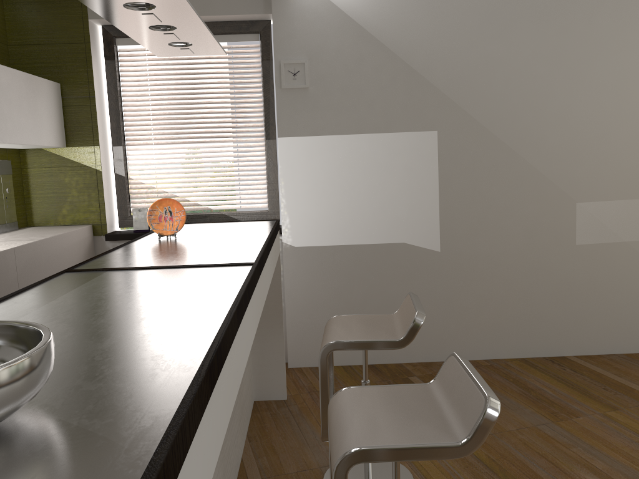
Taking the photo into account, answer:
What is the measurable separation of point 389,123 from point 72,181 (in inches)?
88.8

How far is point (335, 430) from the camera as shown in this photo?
157 cm

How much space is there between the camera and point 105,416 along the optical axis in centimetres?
76

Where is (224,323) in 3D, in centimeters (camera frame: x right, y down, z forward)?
(-20, 18, 117)

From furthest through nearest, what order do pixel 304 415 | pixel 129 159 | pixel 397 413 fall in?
pixel 129 159, pixel 304 415, pixel 397 413

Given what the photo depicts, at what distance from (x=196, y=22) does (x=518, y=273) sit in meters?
2.88

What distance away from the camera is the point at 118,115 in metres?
3.99

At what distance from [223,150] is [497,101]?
1.97m

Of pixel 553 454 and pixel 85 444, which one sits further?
pixel 553 454

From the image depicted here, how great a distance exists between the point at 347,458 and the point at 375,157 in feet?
8.76

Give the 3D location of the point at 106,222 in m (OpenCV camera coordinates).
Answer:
(-1.52, -0.12, 3.94)

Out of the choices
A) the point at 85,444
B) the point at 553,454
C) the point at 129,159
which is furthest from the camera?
the point at 129,159

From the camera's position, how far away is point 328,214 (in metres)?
3.85

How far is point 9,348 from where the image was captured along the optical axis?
2.84 ft

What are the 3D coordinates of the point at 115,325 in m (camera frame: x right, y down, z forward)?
(-0.44, 0.19, 1.20)

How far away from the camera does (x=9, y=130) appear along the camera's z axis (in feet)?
10.2

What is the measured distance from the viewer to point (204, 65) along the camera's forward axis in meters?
14.9

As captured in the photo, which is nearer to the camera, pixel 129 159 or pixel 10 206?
pixel 10 206

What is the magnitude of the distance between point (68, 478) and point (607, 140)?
160 inches

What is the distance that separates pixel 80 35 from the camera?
148 inches

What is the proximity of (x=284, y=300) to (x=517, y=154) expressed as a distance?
1933 millimetres

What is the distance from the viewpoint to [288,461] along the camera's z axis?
2.74m

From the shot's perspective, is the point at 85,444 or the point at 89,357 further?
the point at 89,357
